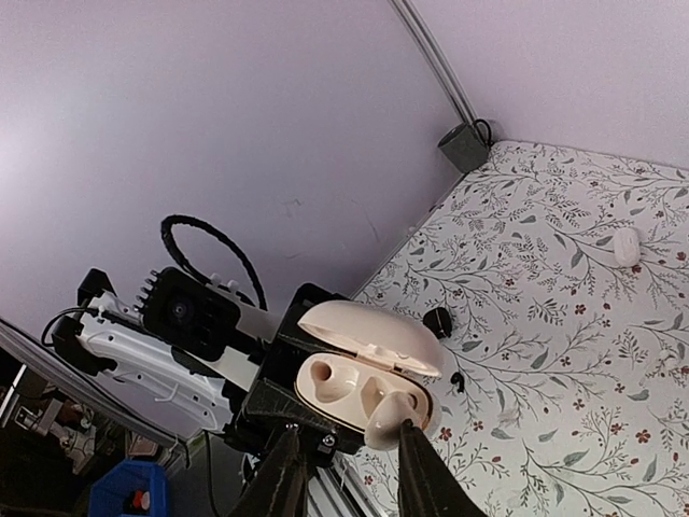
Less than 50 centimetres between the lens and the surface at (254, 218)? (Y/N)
N
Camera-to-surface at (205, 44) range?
53.1 centimetres
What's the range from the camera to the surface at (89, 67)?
45.0 centimetres
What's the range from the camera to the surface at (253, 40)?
56.5 centimetres
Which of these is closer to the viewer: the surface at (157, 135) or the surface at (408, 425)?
the surface at (408, 425)
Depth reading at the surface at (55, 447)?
89.6 centimetres
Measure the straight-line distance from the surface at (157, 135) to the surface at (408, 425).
62.1 centimetres
